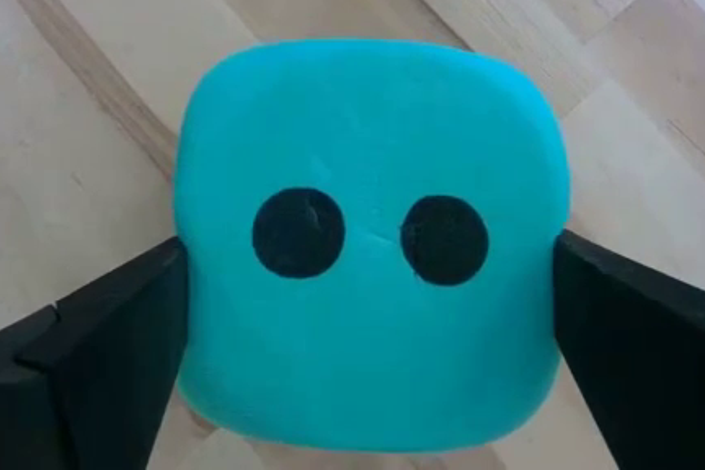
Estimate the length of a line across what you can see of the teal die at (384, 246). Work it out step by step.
True size ≈ 7.0 cm
Edge pixels: (181, 234), (550, 256)
Size in the image = √((550 − 181)² + (256 − 234)²) = 370 px
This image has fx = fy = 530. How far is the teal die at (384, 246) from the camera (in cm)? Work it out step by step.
Distance from the camera = focal length × true size ÷ size in the image = 530 × 7.0 ÷ 370 = 10.0 cm
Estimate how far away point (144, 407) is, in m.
0.082
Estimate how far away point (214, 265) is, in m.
0.099
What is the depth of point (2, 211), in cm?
17.7
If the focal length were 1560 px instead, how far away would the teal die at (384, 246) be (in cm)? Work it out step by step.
Distance from the camera = focal length × true size ÷ size in the image = 1560 × 7.0 ÷ 370 = 29.5 cm
